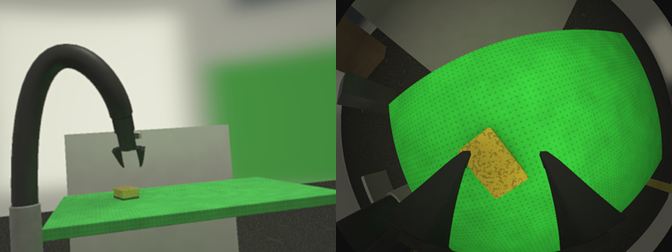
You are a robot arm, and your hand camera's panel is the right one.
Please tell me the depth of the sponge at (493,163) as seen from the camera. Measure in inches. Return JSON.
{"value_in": 6.4}
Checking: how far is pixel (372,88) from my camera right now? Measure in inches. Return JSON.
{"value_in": 24.9}
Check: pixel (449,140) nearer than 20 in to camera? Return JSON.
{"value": true}
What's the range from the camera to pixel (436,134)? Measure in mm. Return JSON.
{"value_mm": 203}
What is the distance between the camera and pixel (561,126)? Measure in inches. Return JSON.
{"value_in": 7.7}
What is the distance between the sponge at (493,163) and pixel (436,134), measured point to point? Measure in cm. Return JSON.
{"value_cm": 12.4}
